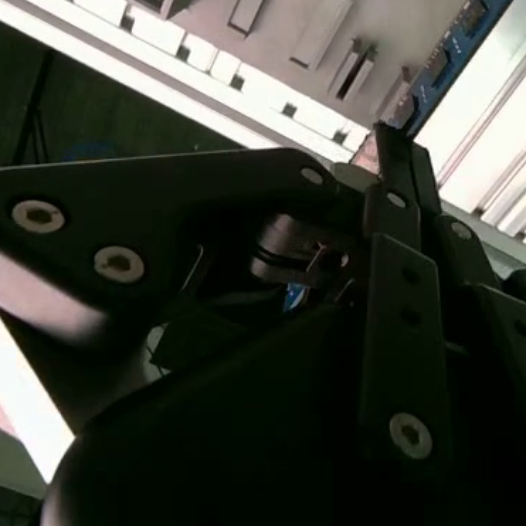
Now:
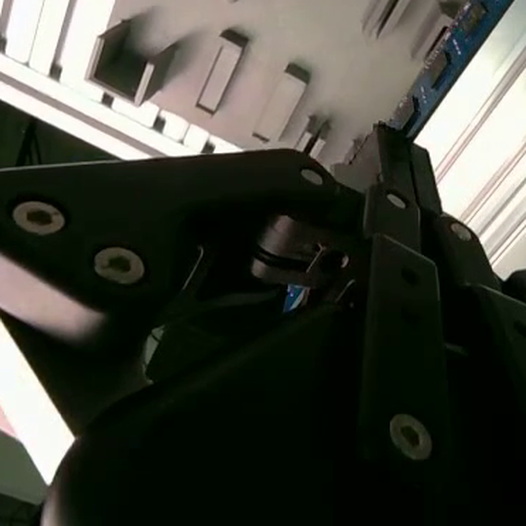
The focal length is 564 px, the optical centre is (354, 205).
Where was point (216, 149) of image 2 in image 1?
[246, 81]
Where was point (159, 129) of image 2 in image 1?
[183, 58]
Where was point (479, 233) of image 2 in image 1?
out of view
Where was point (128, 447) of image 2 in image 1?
on the gripper
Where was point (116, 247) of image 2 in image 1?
on the gripper
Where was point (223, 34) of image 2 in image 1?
out of view
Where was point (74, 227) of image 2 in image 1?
on the gripper
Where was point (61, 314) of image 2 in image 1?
on the gripper
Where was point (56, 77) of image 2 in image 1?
out of view
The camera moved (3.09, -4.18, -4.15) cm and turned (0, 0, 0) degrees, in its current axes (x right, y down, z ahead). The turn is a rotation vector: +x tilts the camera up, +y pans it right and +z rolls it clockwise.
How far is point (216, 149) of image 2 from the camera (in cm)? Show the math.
In image 1: (246, 81)
Lens distortion: small
Without the rotation = (246, 81) rotated by (0, 0, 0) degrees = (246, 81)
Parallax in y = 81 - 149 = -68 px
Pixels from centre = 81 - 205 = -124 px
Depth = (focal length * move down - pixels from centre * move ahead) / parallax = (564 * (-4.18) - (-124) * (-4.15)) / (-68) = (-2357.52 - 514.6) / (-68) = -2872.12 / (-68) = 42.2 cm
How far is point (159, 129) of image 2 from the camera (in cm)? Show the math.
In image 1: (183, 58)
Lens distortion: small
Without the rotation = (183, 58) rotated by (0, 0, 0) degrees = (183, 58)
Parallax in y = 58 - 129 = -71 px
Pixels from centre = 58 - 205 = -147 px
Depth = (focal length * move down - pixels from centre * move ahead) / parallax = (564 * (-4.18) - (-147) * (-4.15)) / (-71) = (-2357.52 - 610.05) / (-71) = -2967.57 / (-71) = 41.8 cm
